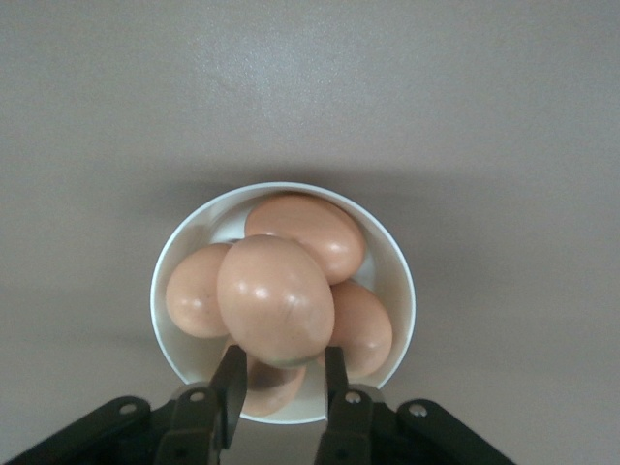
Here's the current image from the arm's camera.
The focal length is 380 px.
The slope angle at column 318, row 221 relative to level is 29°.
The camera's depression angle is 75°.
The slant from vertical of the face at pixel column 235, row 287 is 51°.
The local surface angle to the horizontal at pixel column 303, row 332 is 24°.
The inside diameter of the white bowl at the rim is 11.1 centimetres.
